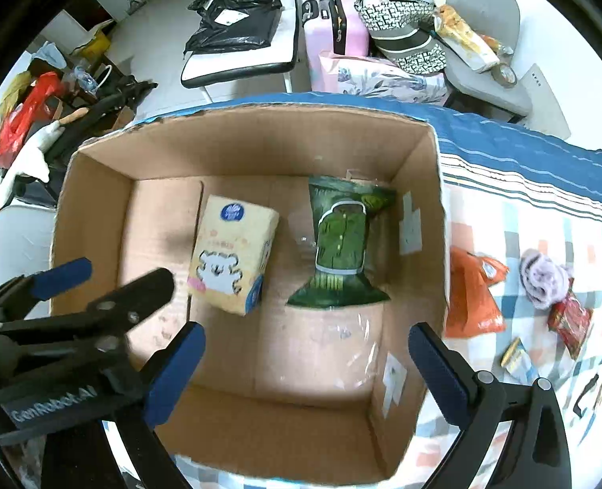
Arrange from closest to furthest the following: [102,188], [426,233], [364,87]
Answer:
[426,233]
[102,188]
[364,87]

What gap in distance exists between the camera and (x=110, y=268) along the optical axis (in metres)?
0.24

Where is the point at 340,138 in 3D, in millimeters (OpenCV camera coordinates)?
(29, -80, 171)

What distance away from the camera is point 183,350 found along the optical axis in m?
0.09

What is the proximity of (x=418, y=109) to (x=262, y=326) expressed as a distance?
316 millimetres

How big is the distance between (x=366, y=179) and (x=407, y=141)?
0.253ft

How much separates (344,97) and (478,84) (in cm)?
74.5

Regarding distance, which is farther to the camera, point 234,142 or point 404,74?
point 404,74

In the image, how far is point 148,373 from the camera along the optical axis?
6.4 centimetres

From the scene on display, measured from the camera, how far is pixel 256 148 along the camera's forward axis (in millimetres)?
195

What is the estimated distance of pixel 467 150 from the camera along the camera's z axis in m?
0.23

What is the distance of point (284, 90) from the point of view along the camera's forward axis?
3.555 ft

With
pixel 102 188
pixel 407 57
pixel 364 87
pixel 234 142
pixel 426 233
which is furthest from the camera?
pixel 364 87

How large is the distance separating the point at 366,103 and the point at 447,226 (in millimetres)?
215

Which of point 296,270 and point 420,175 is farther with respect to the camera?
point 296,270

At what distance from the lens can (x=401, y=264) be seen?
18.9 cm

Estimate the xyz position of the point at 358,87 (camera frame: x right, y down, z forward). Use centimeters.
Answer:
(20.8, -58.7, 76.1)

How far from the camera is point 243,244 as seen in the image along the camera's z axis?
0.647 ft

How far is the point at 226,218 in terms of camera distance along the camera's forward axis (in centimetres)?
20.0

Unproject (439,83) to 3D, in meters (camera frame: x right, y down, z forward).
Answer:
(0.502, -0.596, 0.647)

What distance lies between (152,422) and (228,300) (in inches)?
5.67

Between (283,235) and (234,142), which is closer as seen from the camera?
(234,142)

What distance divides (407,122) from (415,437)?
31.3 cm
